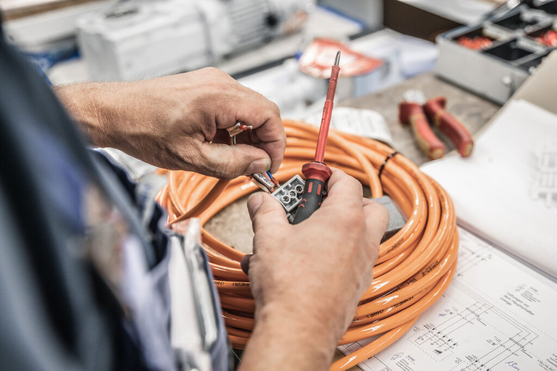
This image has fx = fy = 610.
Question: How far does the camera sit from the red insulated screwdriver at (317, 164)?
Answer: roughly 52.8cm

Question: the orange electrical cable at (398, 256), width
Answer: roughly 30.0cm

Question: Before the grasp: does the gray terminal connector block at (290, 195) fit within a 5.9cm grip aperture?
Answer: yes

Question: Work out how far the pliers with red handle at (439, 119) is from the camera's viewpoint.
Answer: roughly 81.1cm

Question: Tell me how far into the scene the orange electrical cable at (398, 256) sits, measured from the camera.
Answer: roughly 58.9cm

